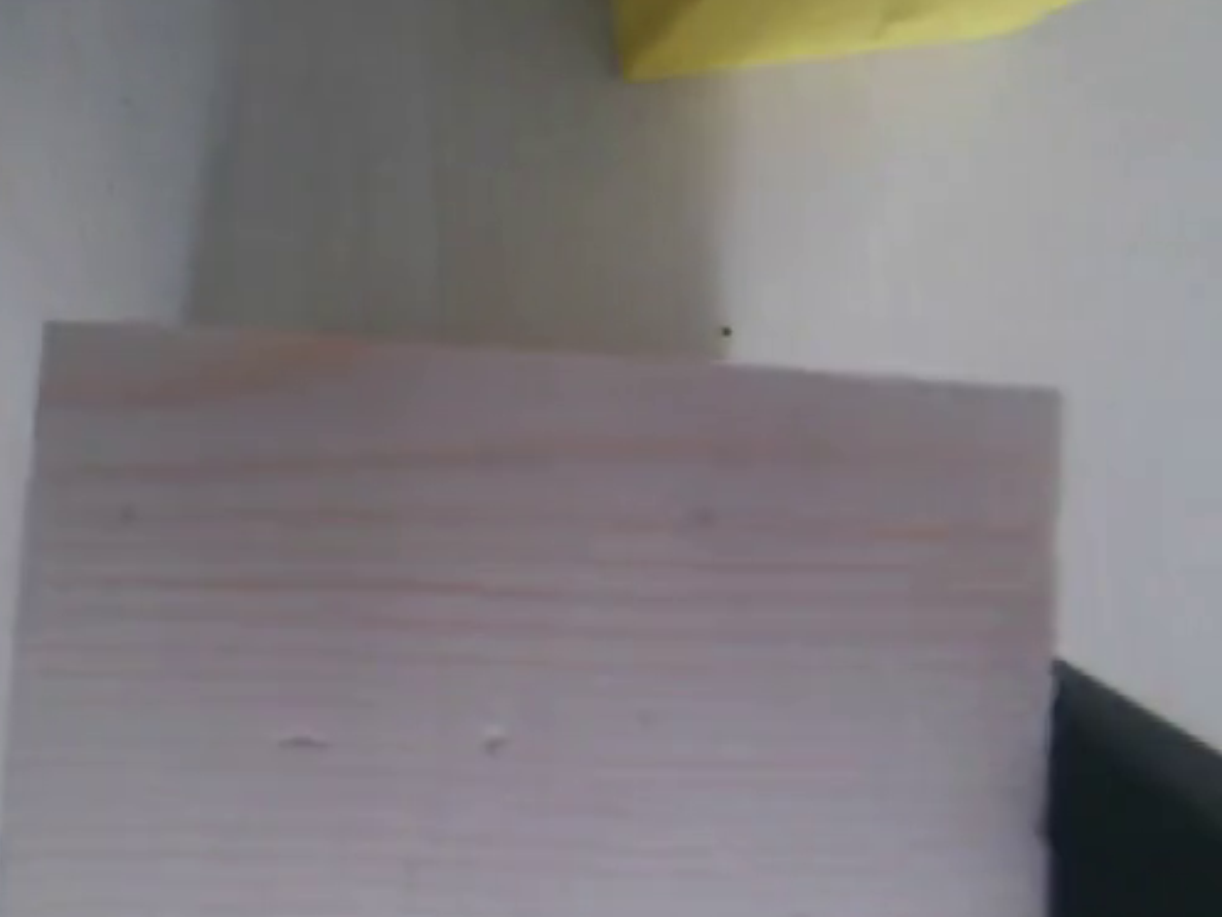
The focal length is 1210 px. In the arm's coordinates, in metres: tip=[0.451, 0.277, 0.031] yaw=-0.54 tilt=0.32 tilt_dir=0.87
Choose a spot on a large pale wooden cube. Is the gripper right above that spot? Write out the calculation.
Large pale wooden cube: at (535, 590)
Spot straight below the gripper: (449, 730)
Offset right in the image ≈ 0.005 m
Offset up in the image ≈ 0.018 m
Image right, in the arm's axes = (cos(yaw), sin(yaw)) = (cos(-0.54), sin(-0.54)) = (0.858, -0.514)
Image up, in the arm's axes = (-sin(yaw), cos(yaw)) = (0.514, 0.858)
Move = offset right · image right + offset up · image up = 0.005 · (0.858, -0.514) + 0.018 · (0.514, 0.858) = (0.014, 0.013) m
New position = tip + move = (0.451, 0.277) + (0.014, 0.013) = (0.465, 0.290) m
Length of the move = √(0.014² + 0.013²) = 0.019 m
Lined up (within 0.02 m)? 0.019 < 0.02, so yes
